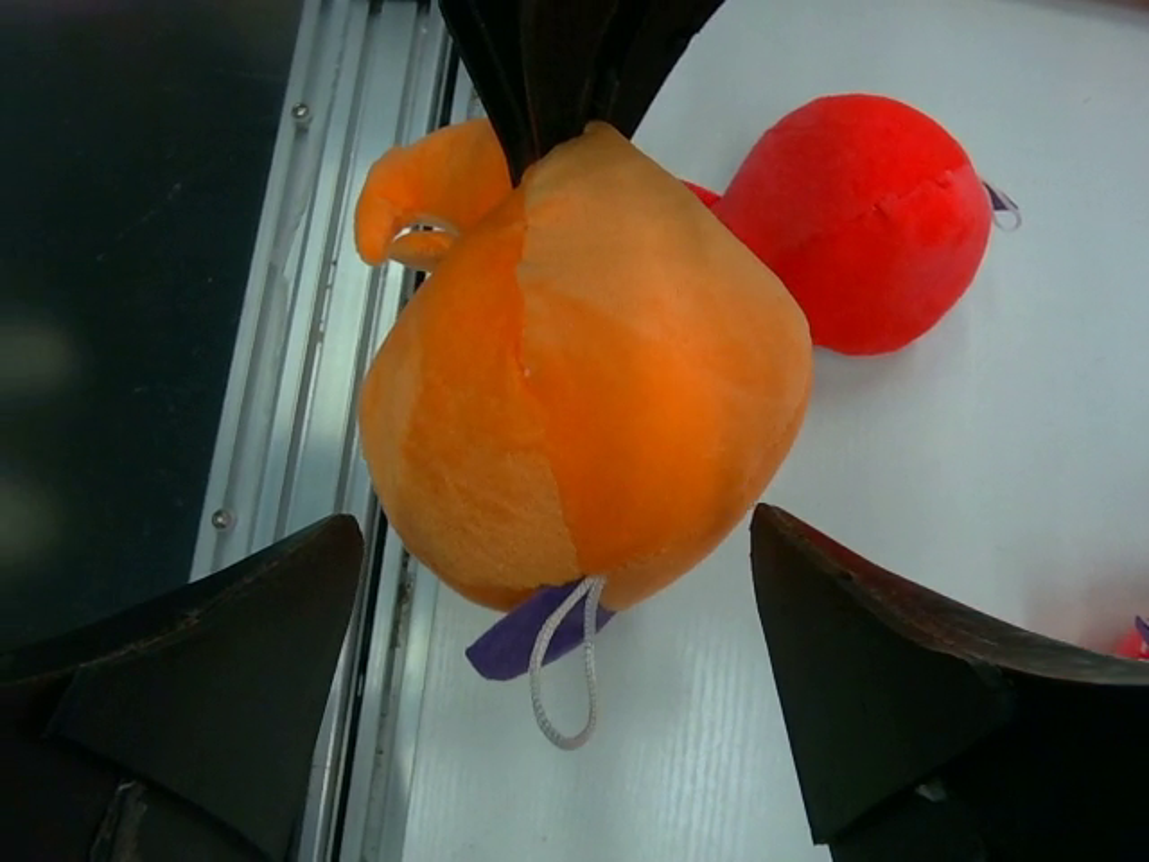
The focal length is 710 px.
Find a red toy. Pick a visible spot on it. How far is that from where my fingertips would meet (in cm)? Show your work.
Where the fingertips would meet: pixel (553, 528), depth ≈ 14.9 cm
Red toy: pixel (855, 198), depth ≈ 28.7 cm
Ahead = object depth - fingertip depth = 28.7 - 14.9 = 13.8 cm
Right of the fingertips ≈ 11.8 cm
Down from the fingertips ≈ -11.6 cm
Straight-line distance = sqrt(ahead^2 + right^2 + down^2) = sqrt(13.8^2 + 11.8^2 + (-11.6)^2) = 21.5 cm
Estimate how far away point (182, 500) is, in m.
0.375
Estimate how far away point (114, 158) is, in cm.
41.4
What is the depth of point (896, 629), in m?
0.083
